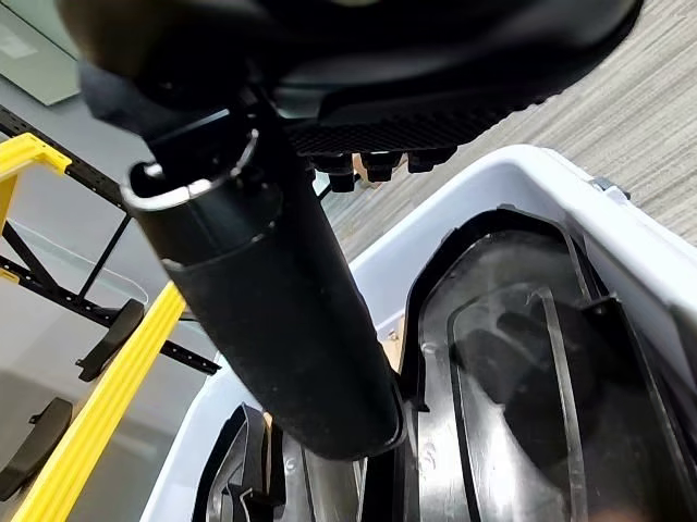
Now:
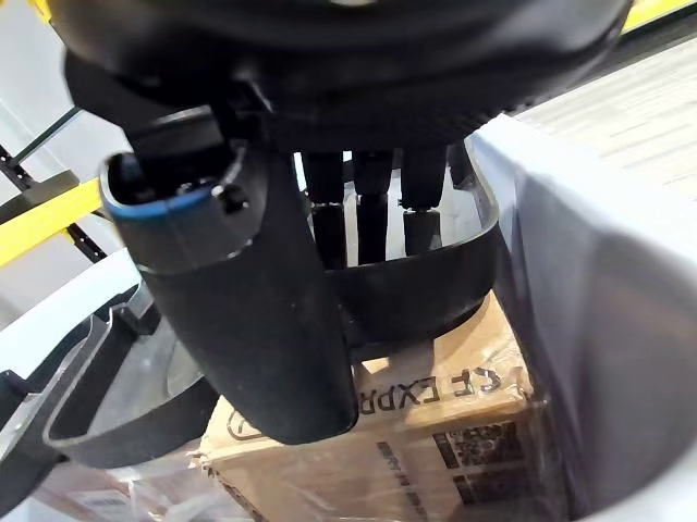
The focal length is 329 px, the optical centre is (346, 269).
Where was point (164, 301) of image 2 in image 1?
on the gripper
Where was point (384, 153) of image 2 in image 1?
moved
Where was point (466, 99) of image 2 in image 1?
on the gripper
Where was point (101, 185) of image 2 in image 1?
moved
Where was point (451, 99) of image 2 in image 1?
on the gripper
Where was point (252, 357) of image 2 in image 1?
on the gripper
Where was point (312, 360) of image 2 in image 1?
on the gripper
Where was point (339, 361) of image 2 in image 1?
on the gripper
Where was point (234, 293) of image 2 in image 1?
on the gripper
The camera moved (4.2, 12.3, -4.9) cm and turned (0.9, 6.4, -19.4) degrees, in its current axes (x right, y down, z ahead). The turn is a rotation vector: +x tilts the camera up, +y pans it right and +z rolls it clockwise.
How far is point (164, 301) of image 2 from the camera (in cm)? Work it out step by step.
Match in image 1: it moves with the camera, so can't triangulate
Depth by eye ≈ 6.1 cm
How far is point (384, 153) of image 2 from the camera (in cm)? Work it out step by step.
Match in image 1: it moved, so can't triangulate
Depth by eye ≈ 10.9 cm
